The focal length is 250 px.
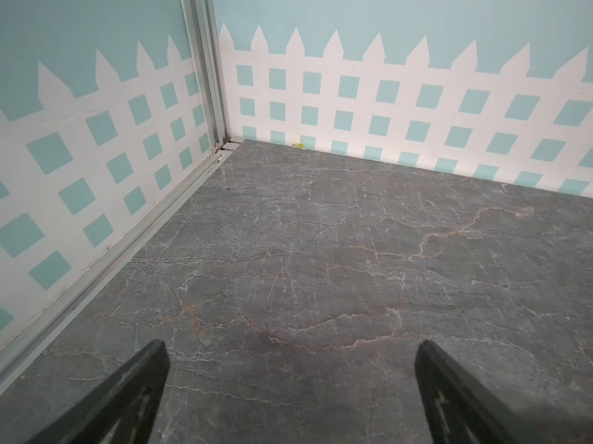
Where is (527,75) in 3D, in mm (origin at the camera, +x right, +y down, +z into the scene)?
(302, -180, 328)

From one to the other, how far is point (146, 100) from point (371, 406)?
40.3 cm

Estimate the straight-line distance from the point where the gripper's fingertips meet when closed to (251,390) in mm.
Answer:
109

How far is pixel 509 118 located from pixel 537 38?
91 mm

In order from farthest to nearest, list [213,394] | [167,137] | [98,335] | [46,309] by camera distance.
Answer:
[167,137] > [46,309] > [98,335] > [213,394]

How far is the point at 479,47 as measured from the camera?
1.064ft

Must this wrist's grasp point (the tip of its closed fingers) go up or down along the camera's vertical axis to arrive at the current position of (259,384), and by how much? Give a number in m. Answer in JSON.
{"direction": "down", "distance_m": 0.061}

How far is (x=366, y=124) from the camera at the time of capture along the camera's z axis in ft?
1.375

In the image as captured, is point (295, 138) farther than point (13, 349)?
Yes

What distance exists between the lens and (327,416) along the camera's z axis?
171 millimetres

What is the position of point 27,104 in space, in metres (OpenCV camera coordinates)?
(-0.239, -0.098, 0.211)

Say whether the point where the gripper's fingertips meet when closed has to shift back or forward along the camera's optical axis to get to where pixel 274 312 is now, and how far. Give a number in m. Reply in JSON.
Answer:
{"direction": "forward", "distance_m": 0.125}

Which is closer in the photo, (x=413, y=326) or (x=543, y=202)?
(x=413, y=326)

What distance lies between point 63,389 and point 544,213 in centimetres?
51.8

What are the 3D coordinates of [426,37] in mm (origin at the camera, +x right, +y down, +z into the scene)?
(174, -233, 332)

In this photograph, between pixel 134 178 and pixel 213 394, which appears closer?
pixel 213 394

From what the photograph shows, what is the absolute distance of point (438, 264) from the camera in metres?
0.264

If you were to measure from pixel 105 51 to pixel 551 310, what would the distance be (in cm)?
50.8

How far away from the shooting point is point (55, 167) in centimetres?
24.2

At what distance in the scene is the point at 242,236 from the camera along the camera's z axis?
0.924 ft

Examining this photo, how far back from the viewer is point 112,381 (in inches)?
2.68

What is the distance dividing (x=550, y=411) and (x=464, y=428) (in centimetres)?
17.3

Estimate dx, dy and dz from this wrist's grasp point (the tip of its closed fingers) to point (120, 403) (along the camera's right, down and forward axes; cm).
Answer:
(-4.5, -0.1, -2.7)

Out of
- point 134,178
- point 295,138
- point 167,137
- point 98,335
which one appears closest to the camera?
point 98,335

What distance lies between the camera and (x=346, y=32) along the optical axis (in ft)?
1.152

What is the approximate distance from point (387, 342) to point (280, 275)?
0.107 m

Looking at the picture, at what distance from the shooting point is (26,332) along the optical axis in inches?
9.50
